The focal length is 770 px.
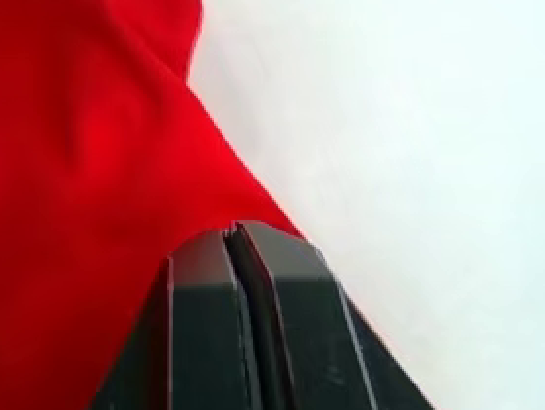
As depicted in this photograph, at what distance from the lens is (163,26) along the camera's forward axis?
0.489 ft

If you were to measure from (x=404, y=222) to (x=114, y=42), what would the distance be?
2.76 inches

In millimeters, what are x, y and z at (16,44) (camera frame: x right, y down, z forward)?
(-48, -30, 138)

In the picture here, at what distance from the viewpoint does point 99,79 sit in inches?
5.28

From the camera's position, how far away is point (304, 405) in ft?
0.206

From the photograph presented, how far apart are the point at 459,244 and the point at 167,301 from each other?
10.4 cm

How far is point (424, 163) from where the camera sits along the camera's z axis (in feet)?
0.561

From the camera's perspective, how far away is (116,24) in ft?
0.458

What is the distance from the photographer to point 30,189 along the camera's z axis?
122 mm

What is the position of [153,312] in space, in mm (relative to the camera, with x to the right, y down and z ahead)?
(-11, 10, 73)

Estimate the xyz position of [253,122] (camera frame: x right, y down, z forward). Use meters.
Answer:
(-0.004, -0.018, 0.163)

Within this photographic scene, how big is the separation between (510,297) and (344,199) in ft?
0.126

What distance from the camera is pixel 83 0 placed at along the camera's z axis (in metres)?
0.141

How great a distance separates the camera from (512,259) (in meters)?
0.164

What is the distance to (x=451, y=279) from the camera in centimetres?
16.0
